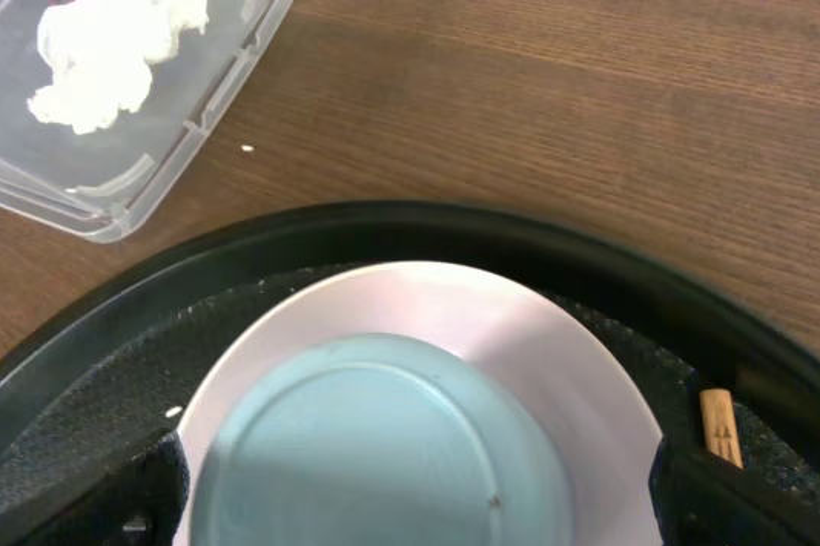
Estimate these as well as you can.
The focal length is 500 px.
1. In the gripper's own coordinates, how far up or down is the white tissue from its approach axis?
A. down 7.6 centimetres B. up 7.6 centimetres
B. up 7.6 centimetres
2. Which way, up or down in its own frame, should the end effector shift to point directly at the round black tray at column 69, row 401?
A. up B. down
B. down
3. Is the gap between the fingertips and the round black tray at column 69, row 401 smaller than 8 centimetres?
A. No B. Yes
A. No
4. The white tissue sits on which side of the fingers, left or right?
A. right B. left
B. left
